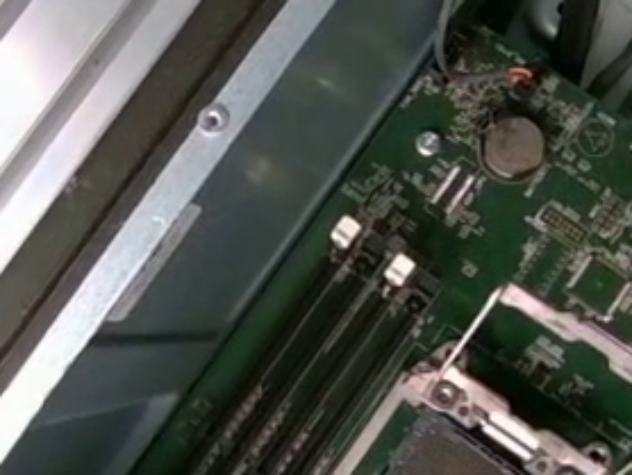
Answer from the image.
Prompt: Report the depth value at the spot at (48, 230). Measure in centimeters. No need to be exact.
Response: 16 cm, roughly.

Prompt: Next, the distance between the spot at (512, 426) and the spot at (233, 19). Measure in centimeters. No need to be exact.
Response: Best guess: 17 cm.

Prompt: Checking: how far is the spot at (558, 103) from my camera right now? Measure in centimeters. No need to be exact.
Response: I'd say 29 cm.

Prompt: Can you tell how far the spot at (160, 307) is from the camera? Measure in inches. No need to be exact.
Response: That's 9 in.

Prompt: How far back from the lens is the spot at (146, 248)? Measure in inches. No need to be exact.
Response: Close to 6 in.

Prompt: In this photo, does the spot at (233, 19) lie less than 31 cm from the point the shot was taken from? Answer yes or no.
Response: yes

